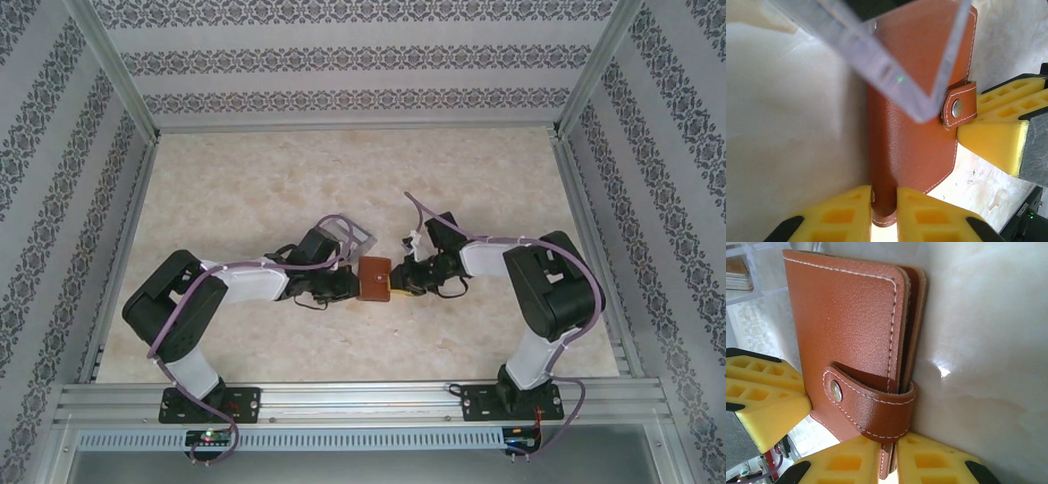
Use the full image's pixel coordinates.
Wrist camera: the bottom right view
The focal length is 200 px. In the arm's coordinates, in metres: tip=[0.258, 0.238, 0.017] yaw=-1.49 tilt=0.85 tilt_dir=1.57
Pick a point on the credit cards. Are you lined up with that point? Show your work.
Credit cards: at (737, 273)
Spot straight below the gripper: (888, 439)
Offset right in the picture ~ -0.066 m
Offset up in the picture ~ 0.073 m
Picture right, in the arm's axes = (cos(yaw), sin(yaw)) = (cos(-1.49), sin(-1.49)) = (0.081, -0.997)
Picture up, in the arm's axes = (-sin(yaw), cos(yaw)) = (0.997, 0.081)
Move = offset right * picture right + offset up * picture up = -0.066 * (0.081, -0.997) + 0.073 * (0.997, 0.081) = (0.067, 0.072) m
New position = tip + move = (0.258, 0.238) + (0.067, 0.072) = (0.325, 0.310) m
Distance to move = sqrt(0.067**2 + 0.072**2) = 0.098 m
Lined up (within 0.02 m)? 0.098 >= 0.02, so no
